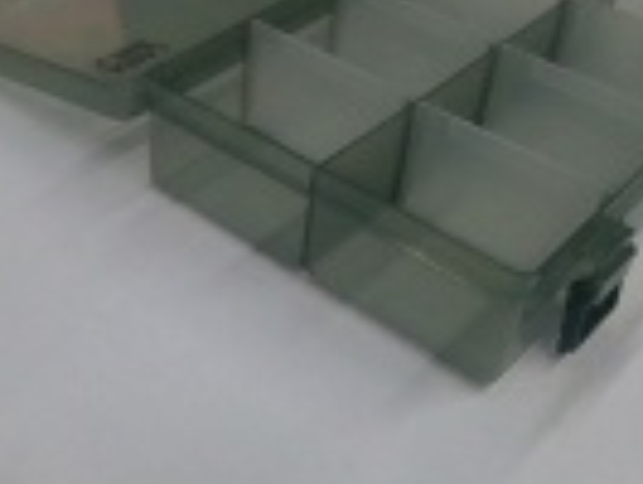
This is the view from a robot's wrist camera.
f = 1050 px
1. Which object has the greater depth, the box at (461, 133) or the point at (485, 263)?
box at (461, 133)
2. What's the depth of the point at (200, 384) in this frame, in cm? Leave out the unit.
27.8
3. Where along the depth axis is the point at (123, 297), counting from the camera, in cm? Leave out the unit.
29.8
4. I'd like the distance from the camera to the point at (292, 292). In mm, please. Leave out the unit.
309
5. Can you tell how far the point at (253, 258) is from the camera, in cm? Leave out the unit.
31.8
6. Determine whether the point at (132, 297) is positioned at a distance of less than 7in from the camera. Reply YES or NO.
NO.
